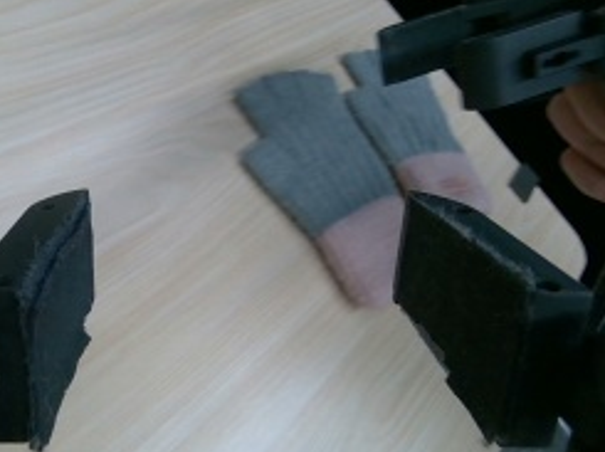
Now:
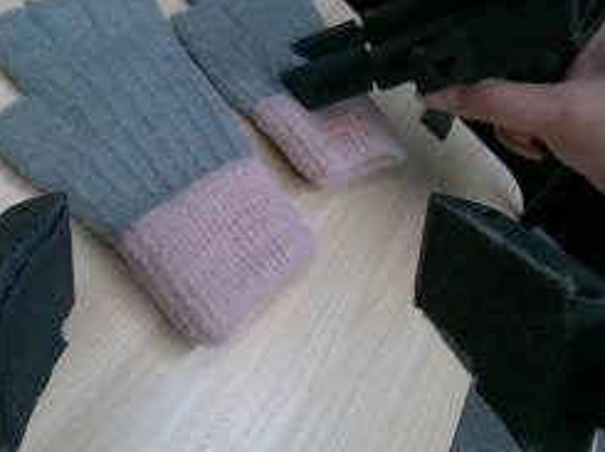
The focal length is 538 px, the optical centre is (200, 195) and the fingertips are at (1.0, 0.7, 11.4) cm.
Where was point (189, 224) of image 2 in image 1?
[361, 232]
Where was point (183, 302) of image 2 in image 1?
[358, 279]
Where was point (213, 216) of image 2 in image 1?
[375, 229]
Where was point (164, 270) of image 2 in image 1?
[347, 258]
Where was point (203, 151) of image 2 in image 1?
[367, 187]
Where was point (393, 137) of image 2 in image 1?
[486, 199]
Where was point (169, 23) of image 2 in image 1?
[342, 96]
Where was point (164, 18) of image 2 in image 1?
[339, 93]
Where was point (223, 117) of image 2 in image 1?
[377, 165]
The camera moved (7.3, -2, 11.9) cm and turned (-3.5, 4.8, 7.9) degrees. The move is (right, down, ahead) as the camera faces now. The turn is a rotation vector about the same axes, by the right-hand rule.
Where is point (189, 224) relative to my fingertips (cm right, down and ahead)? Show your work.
Match in image 1: (361, 232)
Lens distortion: small
Without the rotation = (361, 232) rotated by (3.5, -4.8, -7.9) degrees = (314, 180)
Disparity in x = 314 − 189 = 125 px
Pixels from centre = 314 − 200 = 114 px
Depth = (focal length × move right − pixels from centre × move ahead) ÷ disparity = (538 × 7.3 − 114 × 11.9) ÷ 125 = (3927.4 − 1356.6) ÷ 125 = 2570.8 ÷ 125 = 20.6 cm
Right of the camera = (x − centre x) × depth ÷ focal length = (189 − 200) × 20.6 ÷ 538 = -0.4 cm
Down from the camera = (y − centre y) × depth ÷ focal length = (224 − 195) × 20.6 ÷ 538 = 1.1 cm
From the fingertips = (right, down, depth) − fingertips = (-0.4, 1.1, 20.6) − (1.0, 0.7, 11.4) = (-1.4, 0.4, 9.2) cm
Between the fingers? no
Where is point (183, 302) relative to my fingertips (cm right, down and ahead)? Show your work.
Match in image 1: (358, 279)
Lens distortion: small
Without the rotation = (358, 279) rotated by (3.5, -4.8, -7.9) degrees = (317, 226)
Disparity in x = 317 − 183 = 134 px
Pixels from centre = 317 − 200 = 117 px
Depth = (focal length × move right − pixels from centre × move ahead) ÷ disparity = (538 × 7.3 − 117 × 11.9) ÷ 134 = (3927.4 − 1392.3) ÷ 134 = 2535.1 ÷ 134 = 18.9 cm
Right of the camera = (x − centre x) × depth ÷ focal length = (183 − 200) × 18.9 ÷ 538 = -0.6 cm
Down from the camera = (y − centre y) × depth ÷ focal length = (302 − 195) × 18.9 ÷ 538 = 3.8 cm
From the fingertips = (right, down, depth) − fingertips = (-0.6, 3.8, 18.9) − (1.0, 0.7, 11.4) = (-1.6, 3.1, 7.5) cm
Between the fingers? no
